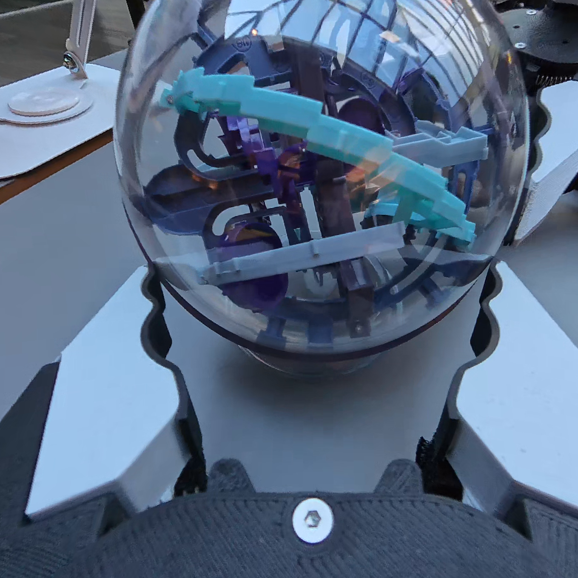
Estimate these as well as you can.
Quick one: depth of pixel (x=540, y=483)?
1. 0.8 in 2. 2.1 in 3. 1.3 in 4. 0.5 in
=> 2
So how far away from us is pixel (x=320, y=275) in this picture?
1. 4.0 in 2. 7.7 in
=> 1
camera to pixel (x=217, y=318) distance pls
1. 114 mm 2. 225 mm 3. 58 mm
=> 1
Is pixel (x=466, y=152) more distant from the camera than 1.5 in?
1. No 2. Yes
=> 2
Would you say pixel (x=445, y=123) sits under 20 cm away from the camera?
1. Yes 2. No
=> 1
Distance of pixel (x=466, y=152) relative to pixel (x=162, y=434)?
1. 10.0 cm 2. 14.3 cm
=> 1
